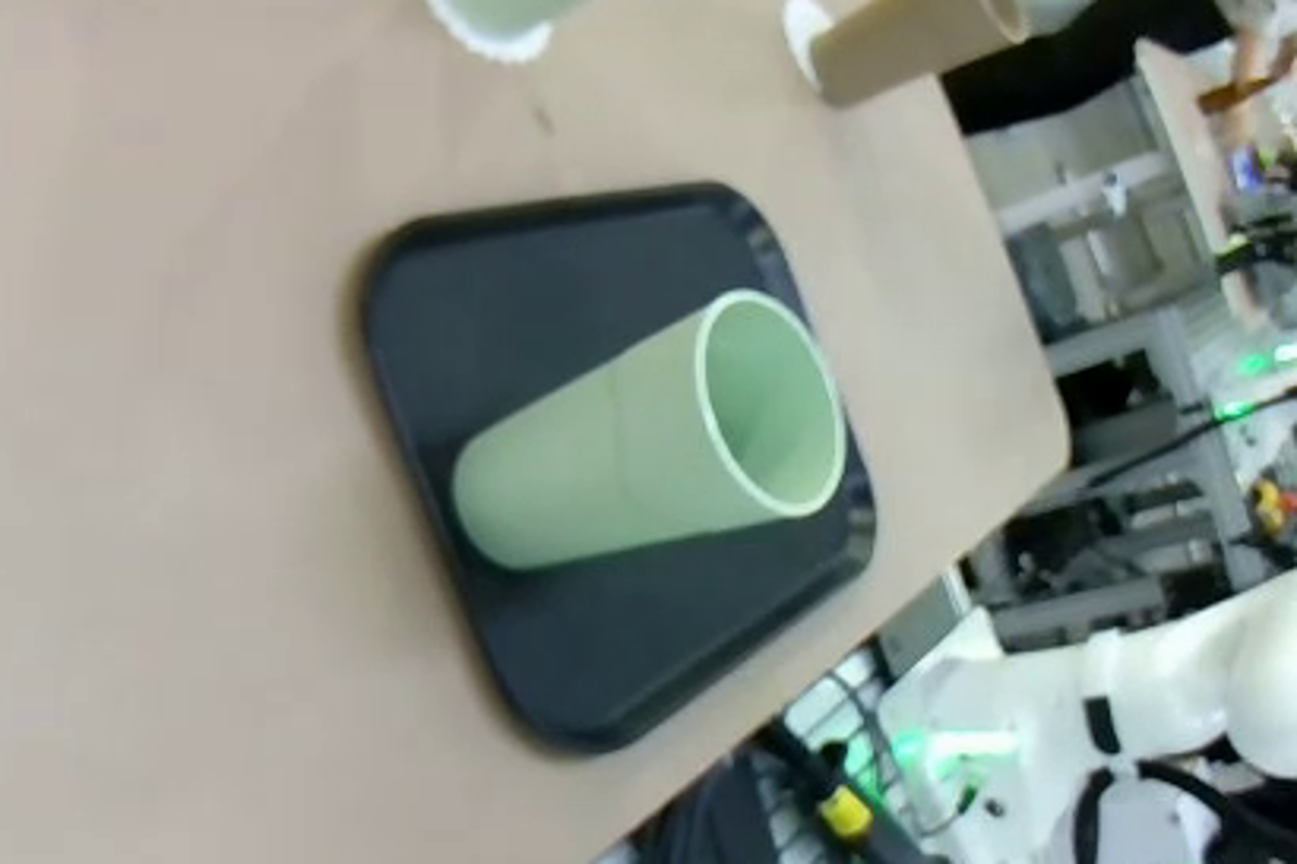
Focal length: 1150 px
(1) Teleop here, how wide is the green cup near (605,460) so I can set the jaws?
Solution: Close to 7.2 cm.
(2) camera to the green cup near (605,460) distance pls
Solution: It's 42.6 cm away.
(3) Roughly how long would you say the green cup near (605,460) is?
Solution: I'd put the green cup near (605,460) at 16.8 cm.
